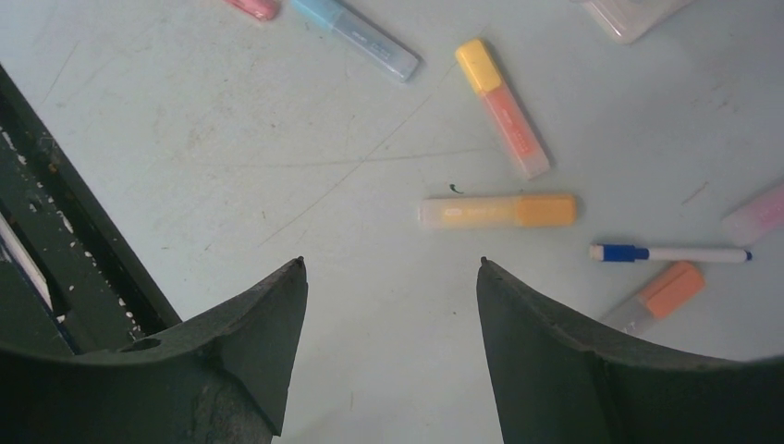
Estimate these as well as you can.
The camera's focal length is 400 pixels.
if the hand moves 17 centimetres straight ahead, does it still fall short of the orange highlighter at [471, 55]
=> Yep.
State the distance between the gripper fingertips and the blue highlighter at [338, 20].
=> 24.9 centimetres.
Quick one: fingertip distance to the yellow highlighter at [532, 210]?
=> 18.0 centimetres.
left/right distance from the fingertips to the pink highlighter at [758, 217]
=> Right: 26.2 centimetres.
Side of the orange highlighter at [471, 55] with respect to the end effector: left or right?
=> Right.
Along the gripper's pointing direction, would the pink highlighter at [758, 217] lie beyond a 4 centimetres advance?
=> Yep.
